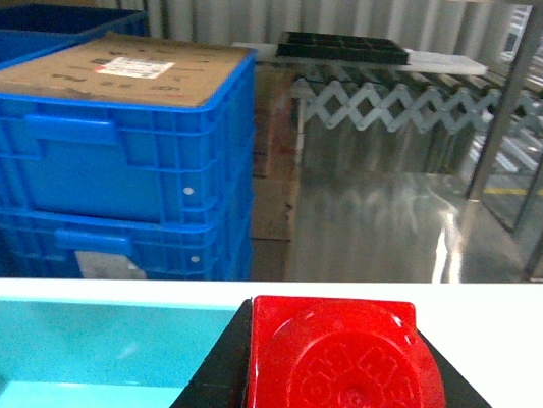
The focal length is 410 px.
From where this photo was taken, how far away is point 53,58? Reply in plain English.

Point 53,58 lies at roughly 64.8 cm from the camera.

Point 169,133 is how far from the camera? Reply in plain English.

In this image, the depth of point 169,133 is roughly 47.5 cm.

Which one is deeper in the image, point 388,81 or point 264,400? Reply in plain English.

When point 264,400 and point 388,81 are compared by camera distance, the farther is point 388,81.

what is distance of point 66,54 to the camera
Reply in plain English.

Judging by eye, point 66,54 is 67.8 cm from the camera.

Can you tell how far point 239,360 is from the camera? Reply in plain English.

Relative to the camera, point 239,360 sits at a depth of 7.3 cm.

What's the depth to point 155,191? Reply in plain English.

In camera coordinates, point 155,191 has a depth of 52.1 cm.

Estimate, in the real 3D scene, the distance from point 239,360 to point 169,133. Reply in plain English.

The distance of point 239,360 from point 169,133 is about 43.1 cm.

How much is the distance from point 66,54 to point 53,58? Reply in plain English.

The 3D distance between point 66,54 and point 53,58 comes to 3.5 cm.

